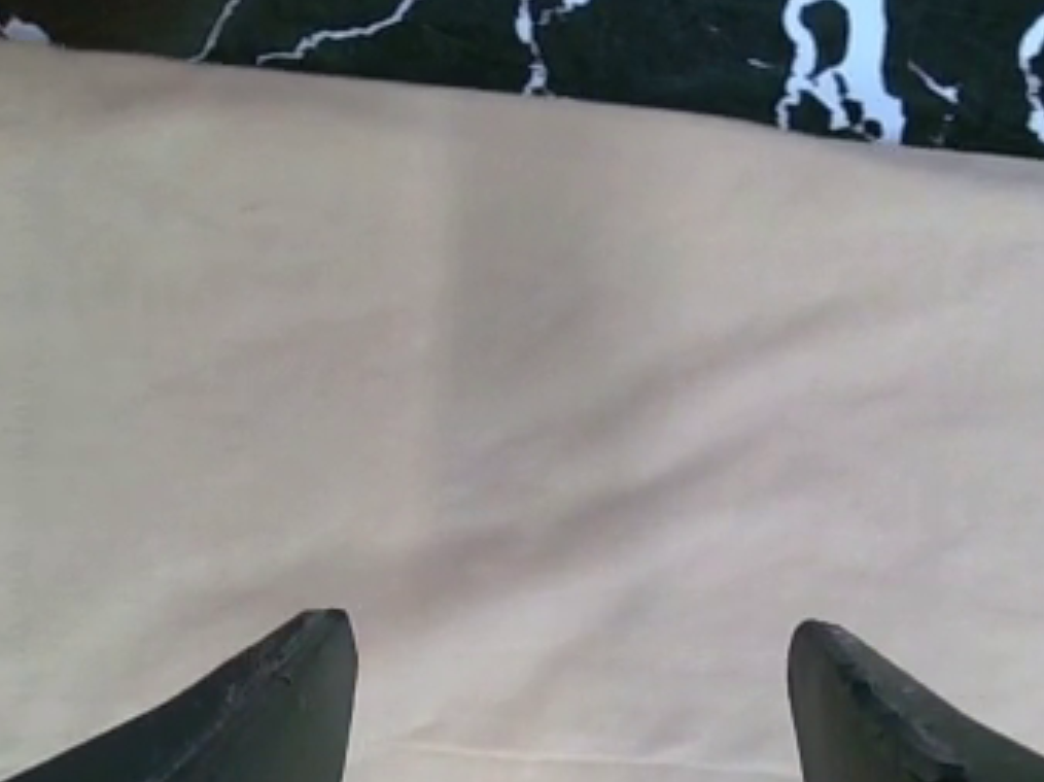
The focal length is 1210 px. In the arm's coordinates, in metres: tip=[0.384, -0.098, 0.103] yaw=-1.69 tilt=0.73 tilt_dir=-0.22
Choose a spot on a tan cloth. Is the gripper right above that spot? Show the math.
Tan cloth: at (585, 394)
Going straight down, the gripper lands at: (533, 528)
Offset right in the image ≈ 0.010 m
Offset up in the image ≈ 0.026 m
Image right, in the arm's axes = (cos(yaw), sin(yaw)) = (cos(-1.69), sin(-1.69)) = (-0.119, -0.993)
Image up, in the arm's axes = (-sin(yaw), cos(yaw)) = (0.993, -0.119)
Move = offset right × image right + offset up × image up = 0.010 × (-0.119, -0.993) + 0.026 × (0.993, -0.119) = (0.025, -0.013) m
New position = tip + move = (0.384, -0.098) + (0.025, -0.013) = (0.409, -0.111) m
Distance to move = √(0.025² + (-0.013)²) = 0.028 m
Lined up (within 0.02 m)? 0.028 ≥ 0.02, so no
